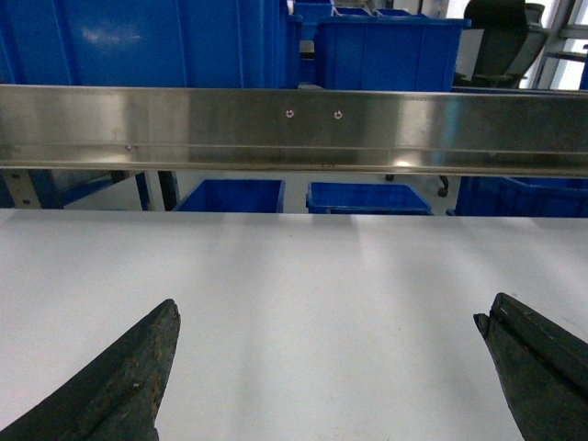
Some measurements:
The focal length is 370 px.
In camera coordinates, the spot at pixel (92,244) has a depth of 0.475 m.
The distance from the camera to the spot at pixel (344,425) comes out to 0.275 m.
The spot at pixel (557,344) lies at roughly 0.077 m from the camera.
The camera is separated from the spot at pixel (256,103) by 0.427 m.
